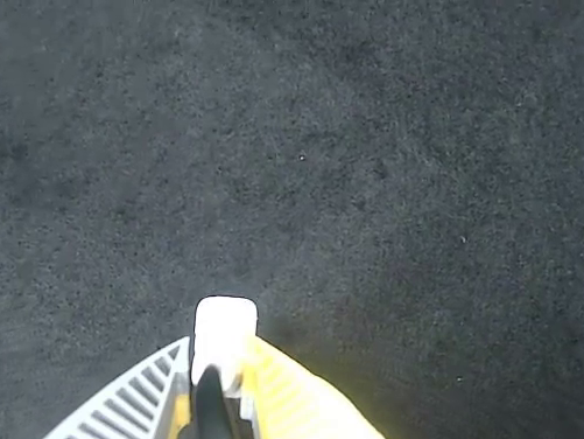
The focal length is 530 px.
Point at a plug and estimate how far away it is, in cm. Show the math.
Location: (223, 319)
Opposite edges: (221, 375), (227, 297)
Size in the image = √((227 − 221)² + (375 − 297)²) = 78 px
Actual size ≈ 2.0 cm
Distance = focal length × actual size ÷ size in the image = 530 × 2.0 ÷ 78 = 13.6 cm
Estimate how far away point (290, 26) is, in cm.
19.3
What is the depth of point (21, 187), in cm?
17.6
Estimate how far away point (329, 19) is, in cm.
19.4
